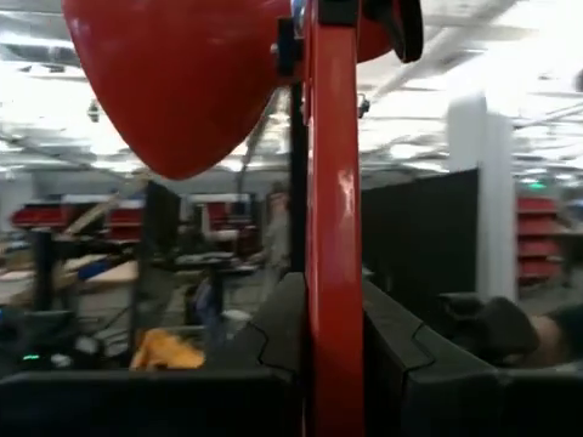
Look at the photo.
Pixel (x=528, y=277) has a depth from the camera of 3.6 m.
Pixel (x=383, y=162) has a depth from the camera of 4.5 m.
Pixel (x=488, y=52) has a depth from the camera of 3.5 m.
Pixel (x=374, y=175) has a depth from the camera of 4.6 m.
